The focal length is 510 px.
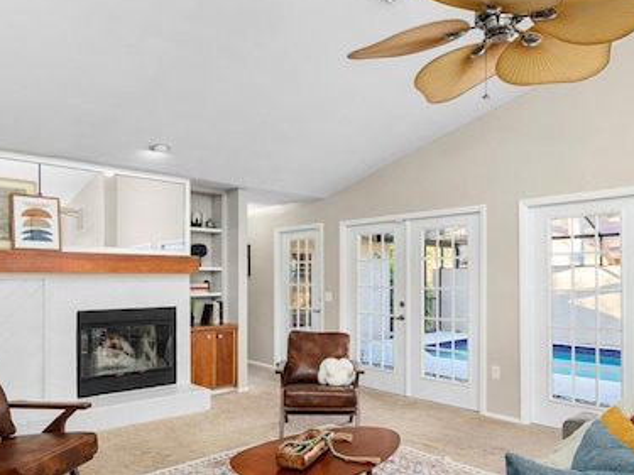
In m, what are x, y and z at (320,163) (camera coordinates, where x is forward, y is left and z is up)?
(5.17, -0.02, 0.72)

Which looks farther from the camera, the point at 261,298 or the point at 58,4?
the point at 261,298

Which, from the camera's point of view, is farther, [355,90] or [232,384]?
[232,384]

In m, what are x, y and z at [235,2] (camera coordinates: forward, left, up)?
(2.91, 0.45, 1.27)

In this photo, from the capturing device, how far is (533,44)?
1923 millimetres

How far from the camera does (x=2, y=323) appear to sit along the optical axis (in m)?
3.82

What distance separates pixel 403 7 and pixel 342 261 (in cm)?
324

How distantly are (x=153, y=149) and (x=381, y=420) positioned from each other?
3.03m

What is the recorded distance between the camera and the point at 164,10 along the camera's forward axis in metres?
2.88

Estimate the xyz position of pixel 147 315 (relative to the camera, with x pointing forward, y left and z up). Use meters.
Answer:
(4.64, 1.57, -0.73)

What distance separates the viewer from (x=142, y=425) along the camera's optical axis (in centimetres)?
407

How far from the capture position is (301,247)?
6618 millimetres

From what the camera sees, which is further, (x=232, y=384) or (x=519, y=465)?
(x=232, y=384)

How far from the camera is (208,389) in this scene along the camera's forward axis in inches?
188

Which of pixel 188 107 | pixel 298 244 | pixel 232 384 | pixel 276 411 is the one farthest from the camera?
pixel 298 244

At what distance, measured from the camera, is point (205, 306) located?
18.2ft

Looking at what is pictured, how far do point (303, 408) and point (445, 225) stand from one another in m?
2.36

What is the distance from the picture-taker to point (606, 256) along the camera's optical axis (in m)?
4.04

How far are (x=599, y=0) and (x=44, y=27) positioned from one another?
8.74ft

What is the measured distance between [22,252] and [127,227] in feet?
3.26

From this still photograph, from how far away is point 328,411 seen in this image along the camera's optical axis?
366 centimetres

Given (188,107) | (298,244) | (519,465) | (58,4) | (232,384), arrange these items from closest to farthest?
1. (519,465)
2. (58,4)
3. (188,107)
4. (232,384)
5. (298,244)

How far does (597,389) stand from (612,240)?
45.6 inches
